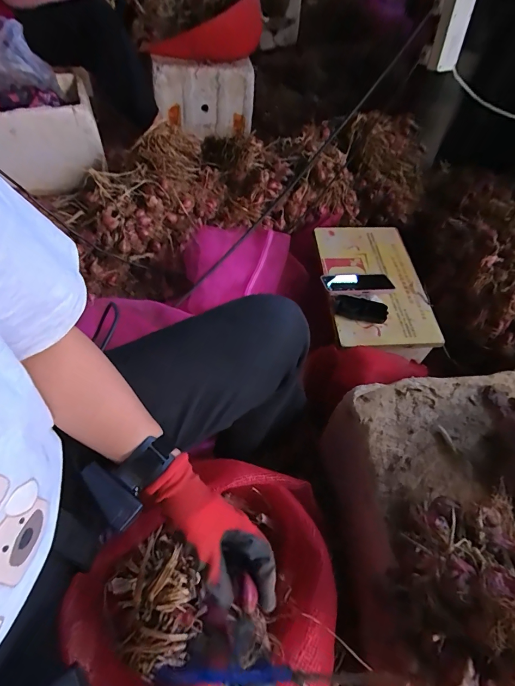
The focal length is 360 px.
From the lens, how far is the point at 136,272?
111.5 centimetres

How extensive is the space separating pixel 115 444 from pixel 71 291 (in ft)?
0.537

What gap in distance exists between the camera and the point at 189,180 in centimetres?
105.2

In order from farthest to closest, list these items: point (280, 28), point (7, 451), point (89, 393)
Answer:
point (280, 28)
point (89, 393)
point (7, 451)

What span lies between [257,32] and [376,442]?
61.52 inches

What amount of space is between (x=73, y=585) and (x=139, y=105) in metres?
1.499

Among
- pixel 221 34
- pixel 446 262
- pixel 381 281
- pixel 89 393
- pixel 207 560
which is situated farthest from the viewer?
pixel 221 34

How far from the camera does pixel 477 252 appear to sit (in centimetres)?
96.5

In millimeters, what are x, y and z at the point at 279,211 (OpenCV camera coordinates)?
(62, -389, 1103)

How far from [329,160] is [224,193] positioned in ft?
1.059

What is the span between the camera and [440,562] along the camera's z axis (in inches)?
14.25

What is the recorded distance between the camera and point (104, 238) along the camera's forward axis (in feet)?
3.300

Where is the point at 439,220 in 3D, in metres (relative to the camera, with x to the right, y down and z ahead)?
(0.522, -0.351, 1.083)

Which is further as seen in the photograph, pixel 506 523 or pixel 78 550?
pixel 506 523

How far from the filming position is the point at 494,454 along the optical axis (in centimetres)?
53.7

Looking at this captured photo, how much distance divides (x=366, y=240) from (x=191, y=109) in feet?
3.383

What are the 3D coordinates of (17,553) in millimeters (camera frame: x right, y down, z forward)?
(-179, 157, 253)

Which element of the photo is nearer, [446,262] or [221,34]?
[446,262]

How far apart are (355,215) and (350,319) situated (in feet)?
1.612

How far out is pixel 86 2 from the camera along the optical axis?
112.3 cm

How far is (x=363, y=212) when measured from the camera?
3.894 ft

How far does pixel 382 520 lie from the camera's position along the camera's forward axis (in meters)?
0.484

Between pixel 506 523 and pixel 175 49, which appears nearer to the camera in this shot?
pixel 506 523
